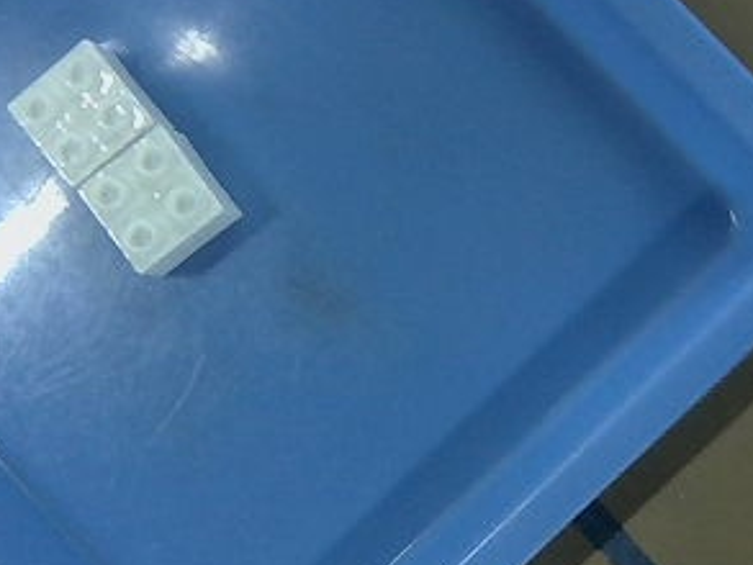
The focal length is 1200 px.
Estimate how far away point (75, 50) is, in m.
0.352
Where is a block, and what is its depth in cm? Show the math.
Location: (158, 201)
Endpoints: (120, 152), (194, 251)
Apparent size = √((194 - 120)² + (251 - 152)²) = 124 px
Real size ≈ 3.6 cm
Distance = focal length · real size / apparent size = 1200 · 3.6 / 124 = 34.8 cm
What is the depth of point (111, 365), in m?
0.370
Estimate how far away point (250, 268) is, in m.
0.368
